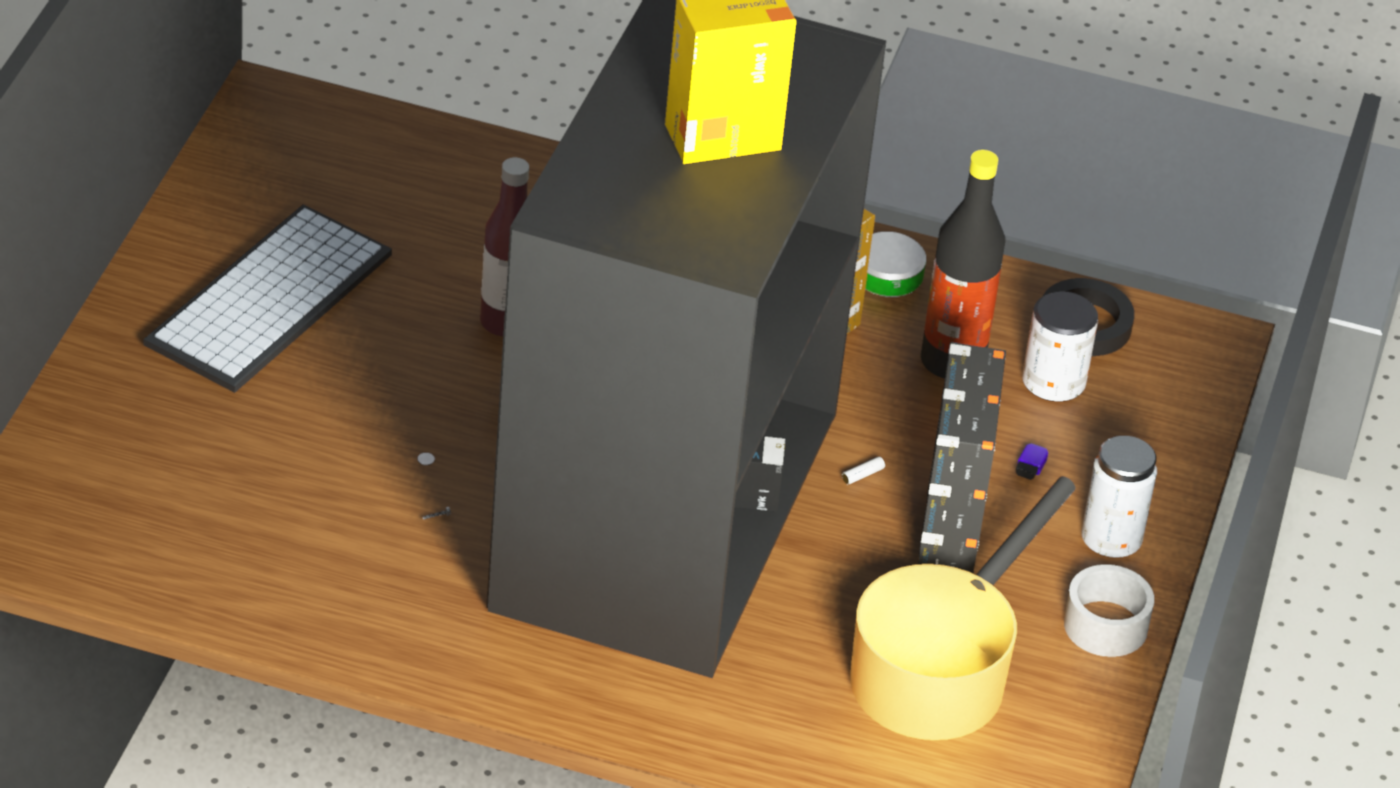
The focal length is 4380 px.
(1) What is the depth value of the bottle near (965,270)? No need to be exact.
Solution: 16 feet
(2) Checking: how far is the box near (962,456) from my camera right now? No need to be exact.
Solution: 15 feet
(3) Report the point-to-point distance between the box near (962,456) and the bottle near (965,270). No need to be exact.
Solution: 1 foot
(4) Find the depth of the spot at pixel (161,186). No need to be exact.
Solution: 17 feet
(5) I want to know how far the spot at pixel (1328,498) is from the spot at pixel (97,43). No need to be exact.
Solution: 7 feet
